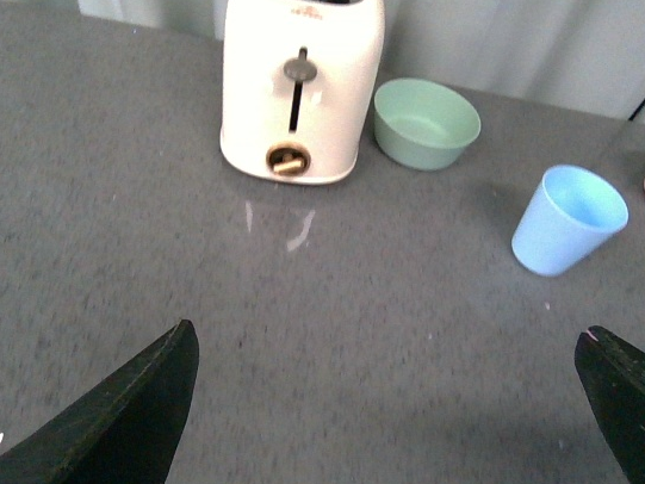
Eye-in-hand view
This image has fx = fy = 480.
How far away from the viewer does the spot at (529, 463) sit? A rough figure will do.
about 0.33 m
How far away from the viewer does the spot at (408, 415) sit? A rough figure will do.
about 0.33 m
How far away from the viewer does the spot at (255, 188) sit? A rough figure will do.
about 0.45 m
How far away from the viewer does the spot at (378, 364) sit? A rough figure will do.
about 0.36 m
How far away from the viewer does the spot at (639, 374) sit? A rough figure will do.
about 0.08 m
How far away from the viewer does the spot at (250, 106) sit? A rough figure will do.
about 0.38 m
